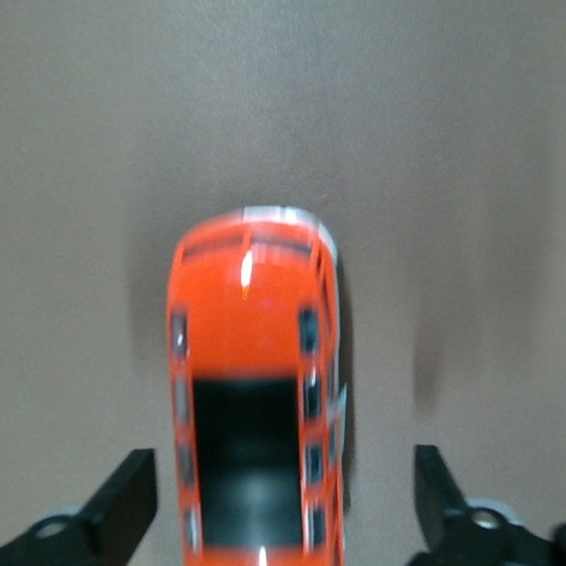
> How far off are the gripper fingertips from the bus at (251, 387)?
My estimate: 1.7 inches.
